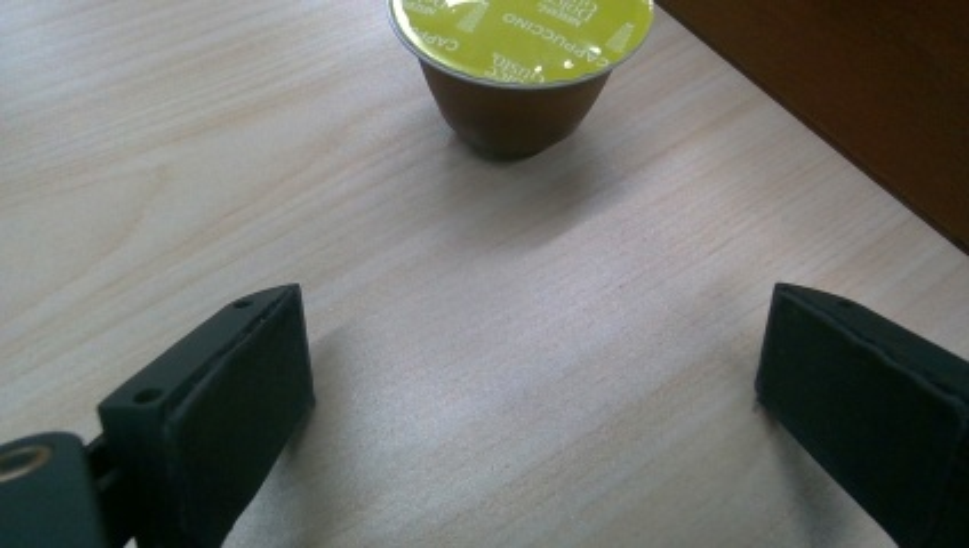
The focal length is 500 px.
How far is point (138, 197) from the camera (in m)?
0.126
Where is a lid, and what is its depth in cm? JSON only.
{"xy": [506, 42], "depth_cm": 10.1}
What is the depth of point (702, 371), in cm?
10.7
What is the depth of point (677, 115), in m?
0.141
